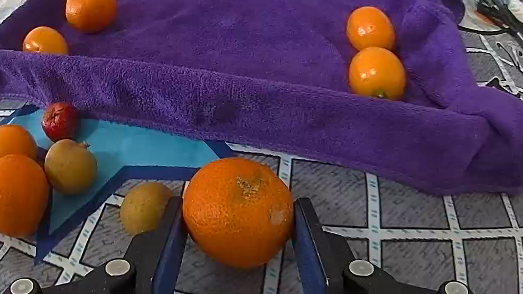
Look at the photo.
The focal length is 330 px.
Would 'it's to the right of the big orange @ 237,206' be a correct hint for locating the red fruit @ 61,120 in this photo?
No
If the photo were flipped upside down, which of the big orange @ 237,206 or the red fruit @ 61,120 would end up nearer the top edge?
The big orange
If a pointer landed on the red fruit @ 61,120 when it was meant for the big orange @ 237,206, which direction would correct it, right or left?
Right
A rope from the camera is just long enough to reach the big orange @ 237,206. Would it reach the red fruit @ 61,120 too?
No
